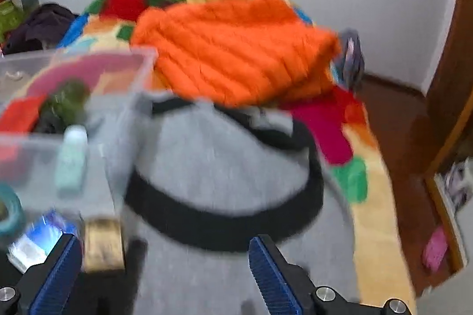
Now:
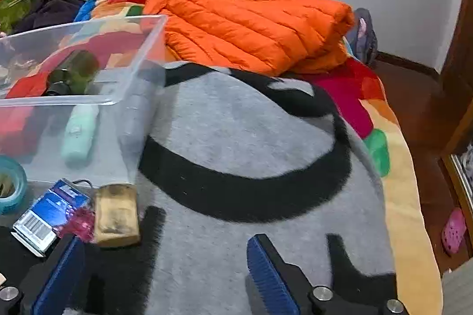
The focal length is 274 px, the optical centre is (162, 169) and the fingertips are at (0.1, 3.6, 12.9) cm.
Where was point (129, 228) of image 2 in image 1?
[115, 258]
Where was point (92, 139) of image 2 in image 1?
[81, 169]
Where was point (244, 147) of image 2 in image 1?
[222, 182]
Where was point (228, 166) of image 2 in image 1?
[207, 200]
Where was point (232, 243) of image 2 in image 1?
[208, 271]
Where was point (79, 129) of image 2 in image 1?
[70, 159]
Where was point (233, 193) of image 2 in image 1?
[210, 227]
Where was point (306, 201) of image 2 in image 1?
[277, 235]
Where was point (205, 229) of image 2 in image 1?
[184, 258]
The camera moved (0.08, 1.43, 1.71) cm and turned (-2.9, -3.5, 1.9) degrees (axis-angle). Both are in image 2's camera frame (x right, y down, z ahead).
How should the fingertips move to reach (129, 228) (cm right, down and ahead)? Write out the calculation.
Same point in image 1: (115, 258)
Lens distortion: too large to triangulate
Depth: about 14.6 cm
Right of the camera = (x - centre x) * depth / focal length = (129 - 162) * 14.6 / 274 = -1.8 cm
Down from the camera = (y - centre y) * depth / focal length = (228 - 169) * 14.6 / 274 = 3.1 cm
From the fingertips = (right, down, depth) - fingertips = (-1.8, 3.1, 14.6) - (0.1, 3.6, 12.9) = (-1.9, -0.5, 1.7) cm
Would closing now pinch that exact spot? no
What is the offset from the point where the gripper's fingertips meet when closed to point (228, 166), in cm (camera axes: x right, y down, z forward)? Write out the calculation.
Same point in image 1: (207, 200)
Lens distortion: small
Corrected for the turn = (207, 200) rotated by (2.9, 3.5, -1.9) degrees = (225, 185)
Parallax in y = 185 - 166 = 19 px
Pixels from centre = 185 - 169 = 16 px
Depth = (focal length * move down - pixels from centre * move ahead) / parallax = (274 * 1.43 - 16 * 1.71) / 19 = (391.82 - 27.36) / 19 = 364.46 / 19 = 19.2 cm
Right of the camera: about 4.8 cm
Down from the camera: about -0.3 cm
From the fingertips = (right, down, depth) - fingertips = (4.8, -0.3, 19.2) - (0.1, 3.6, 12.9) = (4.7, -3.9, 6.3) cm
Would closing now pinch that exact spot? no
